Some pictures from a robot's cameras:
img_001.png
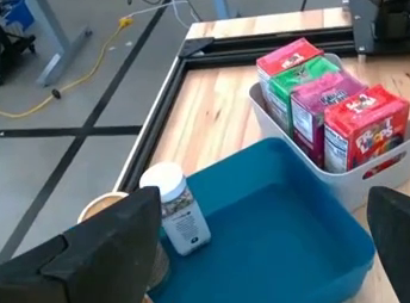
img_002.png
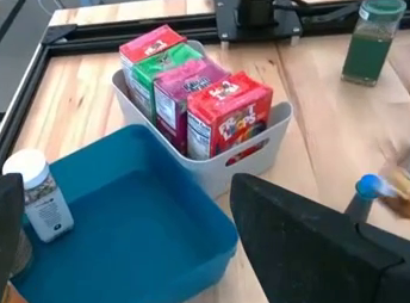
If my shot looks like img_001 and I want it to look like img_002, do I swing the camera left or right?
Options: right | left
right

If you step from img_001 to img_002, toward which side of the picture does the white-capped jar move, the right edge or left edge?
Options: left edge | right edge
left edge

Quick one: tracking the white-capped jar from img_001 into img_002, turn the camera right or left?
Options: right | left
left

